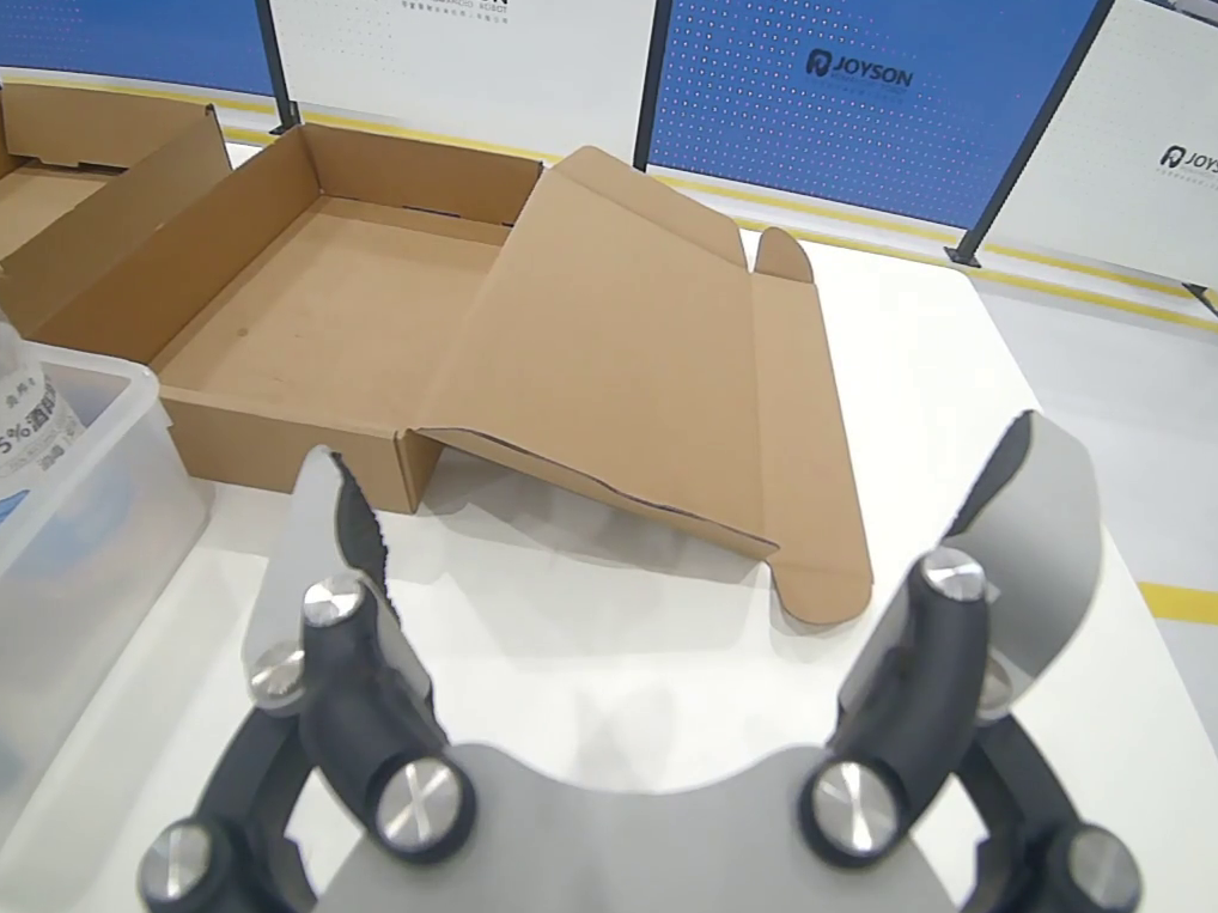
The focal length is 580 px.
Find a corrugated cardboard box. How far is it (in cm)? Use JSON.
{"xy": [381, 298], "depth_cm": 43.0}
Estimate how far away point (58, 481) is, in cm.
18.8
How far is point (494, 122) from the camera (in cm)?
231.2
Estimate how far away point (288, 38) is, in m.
2.127
